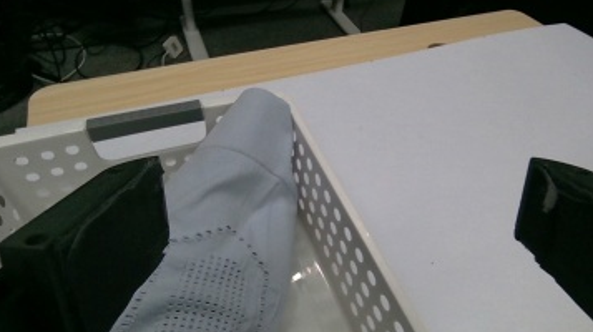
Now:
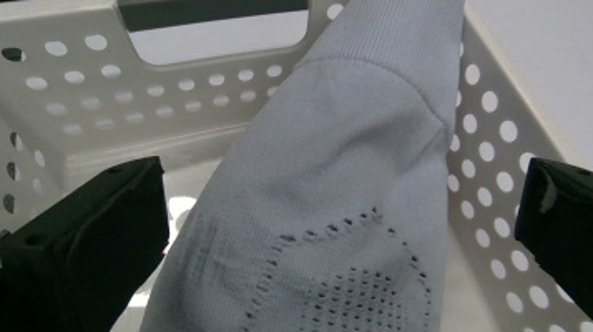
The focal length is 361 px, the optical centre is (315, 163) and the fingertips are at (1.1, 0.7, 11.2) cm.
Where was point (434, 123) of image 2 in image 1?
[272, 179]
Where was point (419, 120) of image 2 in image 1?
[260, 177]
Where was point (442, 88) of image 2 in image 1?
[276, 159]
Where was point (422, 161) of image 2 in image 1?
[269, 201]
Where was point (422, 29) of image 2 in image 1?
[259, 128]
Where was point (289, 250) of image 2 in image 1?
[172, 246]
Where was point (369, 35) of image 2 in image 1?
[227, 134]
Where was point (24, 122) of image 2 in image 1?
[21, 202]
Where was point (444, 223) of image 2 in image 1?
[285, 237]
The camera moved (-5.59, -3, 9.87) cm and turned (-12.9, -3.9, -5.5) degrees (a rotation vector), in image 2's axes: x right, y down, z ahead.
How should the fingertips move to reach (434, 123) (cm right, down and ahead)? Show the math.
Match in image 1: (272, 179)
Lens distortion: small
Without the rotation = (272, 179) rotated by (12.9, 3.9, 5.5) degrees = (299, 94)
Parallax in x = 299 − 434 = -135 px
Pixels from centre = 299 − 315 = -16 px
Depth = (focal length × move right − pixels from centre × move ahead) ÷ parallax = (361 × (-5.59) − (-16) × 9.87) ÷ (-135) = (-2017.99 − (-157.92)) ÷ (-135) = -1860.07 ÷ (-135) = 13.8 cm
Right of the camera = (x − centre x) × depth ÷ focal length = (434 − 315) × 13.8 ÷ 361 = 4.5 cm
Down from the camera = (y − centre y) × depth ÷ focal length = (123 − 163) × 13.8 ÷ 361 = -1.5 cm
Offset = (right, down, depth) − fingertips = (4.5, -1.5, 13.8) − (1.1, 0.7, 11.2) = (3.4, -2.2, 2.6) cm
Between the fingers? no
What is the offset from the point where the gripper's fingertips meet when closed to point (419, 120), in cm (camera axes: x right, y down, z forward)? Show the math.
Match in image 1: (260, 177)
Lens distortion: small
Without the rotation = (260, 177) rotated by (12.9, 3.9, 5.5) degrees = (287, 91)
Parallax in x = 287 − 419 = -132 px
Pixels from centre = 287 − 315 = -28 px
Depth = (focal length × move right − pixels from centre × move ahead) ÷ parallax = (361 × (-5.59) − (-28) × 9.87) ÷ (-132) = (-2017.99 − (-276.36)) ÷ (-132) = -1741.63 ÷ (-132) = 13.2 cm
Right of the camera = (x − centre x) × depth ÷ focal length = (419 − 315) × 13.2 ÷ 361 = 3.8 cm
Down from the camera = (y − centre y) × depth ÷ focal length = (120 − 163) × 13.2 ÷ 361 = -1.6 cm
Offset = (right, down, depth) − fingertips = (3.8, -1.6, 13.2) − (1.1, 0.7, 11.2) = (2.7, -2.3, 2.0) cm
Between the fingers? no
